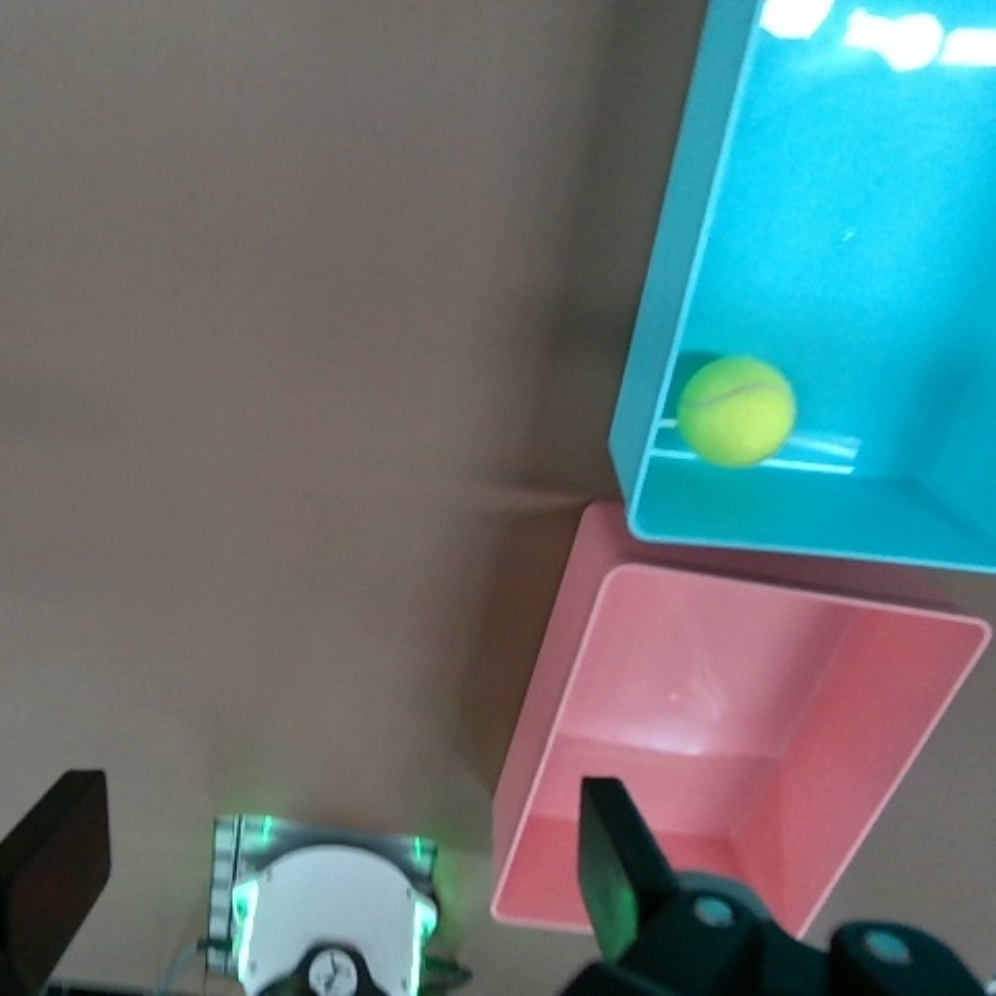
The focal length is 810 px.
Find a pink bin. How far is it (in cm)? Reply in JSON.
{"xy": [760, 694], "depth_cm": 57.9}
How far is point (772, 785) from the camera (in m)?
0.593
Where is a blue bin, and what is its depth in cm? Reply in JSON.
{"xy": [862, 229], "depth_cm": 46.9}
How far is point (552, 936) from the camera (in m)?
0.646
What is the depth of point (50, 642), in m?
0.555
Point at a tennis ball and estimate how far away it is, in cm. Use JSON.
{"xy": [737, 405], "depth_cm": 44.8}
